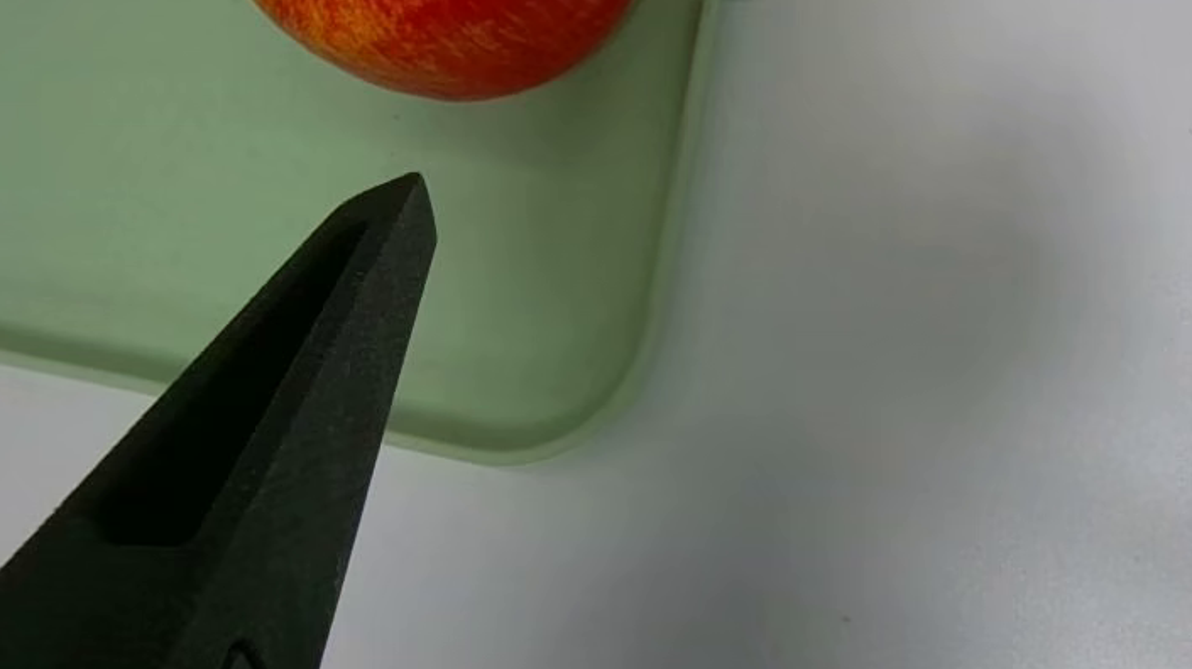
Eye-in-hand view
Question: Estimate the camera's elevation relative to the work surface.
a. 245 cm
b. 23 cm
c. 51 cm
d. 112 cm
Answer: b

